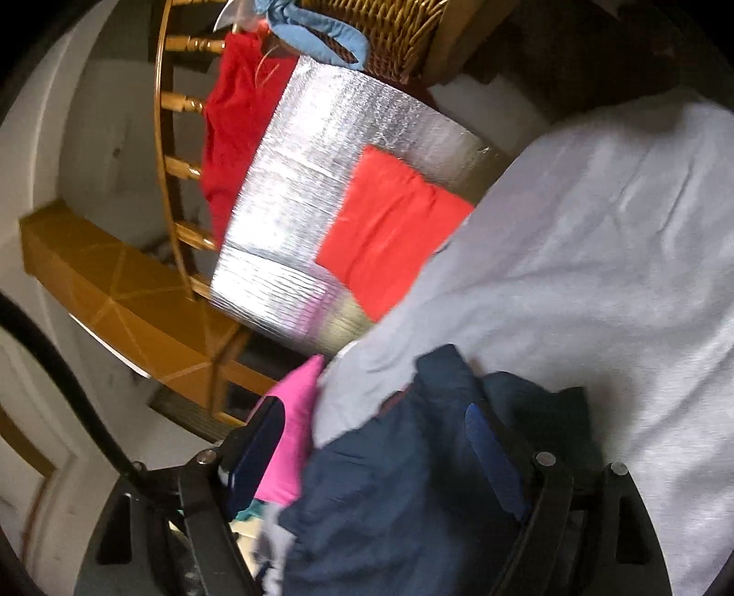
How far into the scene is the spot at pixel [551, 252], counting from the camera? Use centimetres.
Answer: 24.2 cm
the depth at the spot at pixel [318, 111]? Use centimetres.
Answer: 60.8 cm
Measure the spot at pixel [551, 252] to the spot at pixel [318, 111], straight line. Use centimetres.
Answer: 71.0 cm
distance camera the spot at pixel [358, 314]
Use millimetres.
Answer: 1030 mm
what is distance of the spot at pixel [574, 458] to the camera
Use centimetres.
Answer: 12.8 cm
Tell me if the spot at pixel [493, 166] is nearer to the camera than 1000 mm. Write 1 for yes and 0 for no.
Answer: 1
